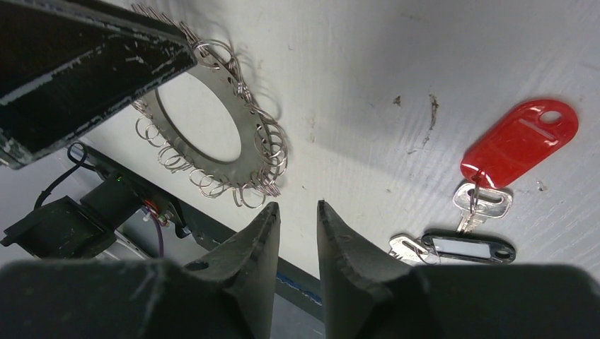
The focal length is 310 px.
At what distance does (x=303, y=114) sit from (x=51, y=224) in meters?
0.369

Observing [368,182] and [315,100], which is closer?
[315,100]

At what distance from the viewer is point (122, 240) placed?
28.72 inches

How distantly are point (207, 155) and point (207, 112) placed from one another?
58 millimetres

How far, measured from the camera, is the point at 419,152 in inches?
6.07

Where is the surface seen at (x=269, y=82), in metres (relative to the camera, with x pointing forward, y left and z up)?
(0.177, 0.018, 0.052)

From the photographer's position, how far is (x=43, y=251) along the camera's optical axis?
1.144ft

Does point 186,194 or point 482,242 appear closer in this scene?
point 482,242

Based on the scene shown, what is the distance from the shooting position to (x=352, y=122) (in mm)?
164

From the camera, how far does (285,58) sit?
160mm

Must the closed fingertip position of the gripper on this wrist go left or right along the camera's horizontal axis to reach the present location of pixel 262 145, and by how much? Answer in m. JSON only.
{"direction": "left", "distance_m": 0.026}

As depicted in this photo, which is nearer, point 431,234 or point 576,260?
point 576,260

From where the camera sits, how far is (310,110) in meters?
0.175

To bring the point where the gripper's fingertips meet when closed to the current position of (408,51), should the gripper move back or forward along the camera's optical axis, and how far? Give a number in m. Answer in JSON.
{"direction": "back", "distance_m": 0.025}

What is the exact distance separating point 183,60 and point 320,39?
0.220 ft

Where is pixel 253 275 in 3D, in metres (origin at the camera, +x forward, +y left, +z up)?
(0.068, 0.010, -0.023)

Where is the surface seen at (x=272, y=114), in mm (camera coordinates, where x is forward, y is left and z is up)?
(194, 18, 37)

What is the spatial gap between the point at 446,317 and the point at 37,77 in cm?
15.9

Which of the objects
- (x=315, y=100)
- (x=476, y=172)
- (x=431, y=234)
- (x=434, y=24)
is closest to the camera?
(x=434, y=24)

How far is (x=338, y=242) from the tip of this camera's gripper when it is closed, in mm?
60

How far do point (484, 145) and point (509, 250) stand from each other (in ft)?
0.229

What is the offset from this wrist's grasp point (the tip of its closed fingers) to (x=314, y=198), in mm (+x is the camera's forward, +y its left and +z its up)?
(83, -12, -2)

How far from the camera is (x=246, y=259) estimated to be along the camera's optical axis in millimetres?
78

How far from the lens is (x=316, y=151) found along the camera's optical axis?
0.195m

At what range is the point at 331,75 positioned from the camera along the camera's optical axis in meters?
0.152

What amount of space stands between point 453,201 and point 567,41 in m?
0.087

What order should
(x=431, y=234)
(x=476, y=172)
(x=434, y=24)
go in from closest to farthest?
(x=434, y=24)
(x=476, y=172)
(x=431, y=234)
